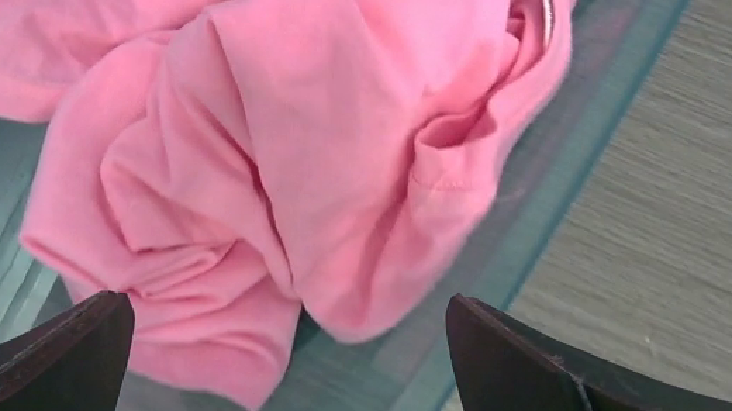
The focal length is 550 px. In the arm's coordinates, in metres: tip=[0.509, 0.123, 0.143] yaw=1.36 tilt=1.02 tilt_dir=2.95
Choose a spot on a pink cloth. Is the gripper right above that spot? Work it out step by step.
Pink cloth: pixel (289, 89)
Where the gripper would land: (297, 311)
Offset right in the picture ≈ -0.002 m
Offset up in the picture ≈ 0.075 m
Picture right, in the arm's axes = (cos(yaw), sin(yaw)) = (cos(1.36), sin(1.36)) = (0.209, 0.978)
Picture up, in the arm's axes = (-sin(yaw), cos(yaw)) = (-0.978, 0.209)
Move = offset right × picture right + offset up × picture up = -0.002 × (0.209, 0.978) + 0.075 × (-0.978, 0.209) = (-0.074, 0.014) m
New position = tip + move = (0.509, 0.123) + (-0.074, 0.014) = (0.435, 0.137) m
Distance to move = √((-0.074)² + 0.014²) = 0.075 m
Lined up (within 0.02 m)? 0.075 ≥ 0.02, so no
